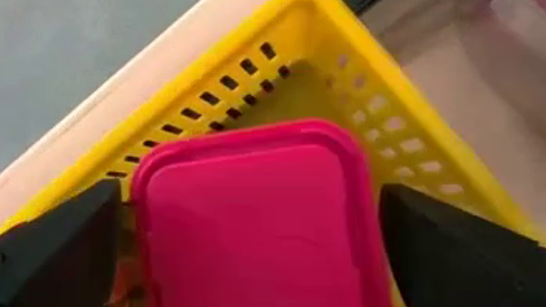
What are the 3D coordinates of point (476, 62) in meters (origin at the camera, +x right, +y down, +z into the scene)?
(0.065, -0.030, 0.169)

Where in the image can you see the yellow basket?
[357, 87]

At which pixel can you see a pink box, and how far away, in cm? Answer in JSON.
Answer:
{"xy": [261, 234], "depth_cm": 9.0}

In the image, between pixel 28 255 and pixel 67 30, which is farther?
pixel 67 30

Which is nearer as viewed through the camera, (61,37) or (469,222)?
(469,222)

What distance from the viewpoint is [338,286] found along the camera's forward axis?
0.295 feet

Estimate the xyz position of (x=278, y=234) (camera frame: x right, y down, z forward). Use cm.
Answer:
(0.1, 1.4, 9.0)

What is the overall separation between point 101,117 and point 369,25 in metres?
0.10

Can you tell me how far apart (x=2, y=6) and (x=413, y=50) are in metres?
1.17

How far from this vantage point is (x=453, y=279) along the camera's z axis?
87 mm

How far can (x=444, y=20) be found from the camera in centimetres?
17.1

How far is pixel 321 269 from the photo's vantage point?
9.0cm

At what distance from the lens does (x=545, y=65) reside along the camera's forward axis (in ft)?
0.45

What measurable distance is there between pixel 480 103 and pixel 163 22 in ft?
3.08

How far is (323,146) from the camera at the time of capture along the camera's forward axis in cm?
9.0

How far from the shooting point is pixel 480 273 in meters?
0.08

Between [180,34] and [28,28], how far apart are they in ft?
3.49

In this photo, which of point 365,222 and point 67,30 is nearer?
point 365,222

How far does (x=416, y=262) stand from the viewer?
0.319 ft
